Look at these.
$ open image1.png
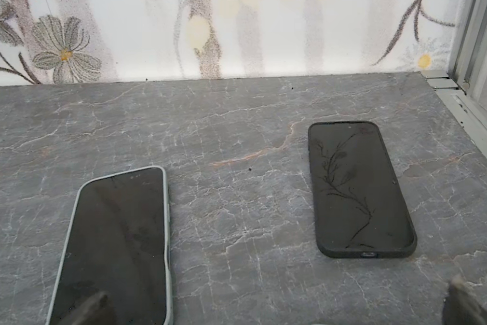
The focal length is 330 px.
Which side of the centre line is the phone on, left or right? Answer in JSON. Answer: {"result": "right"}
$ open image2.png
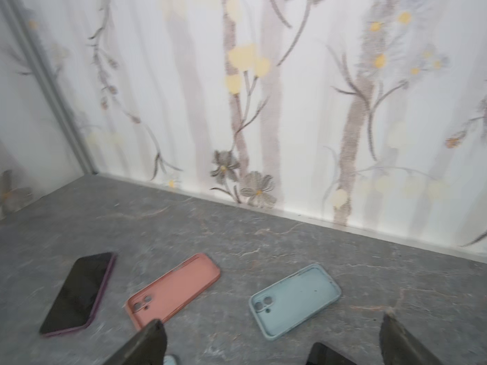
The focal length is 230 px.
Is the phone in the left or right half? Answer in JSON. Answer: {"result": "left"}
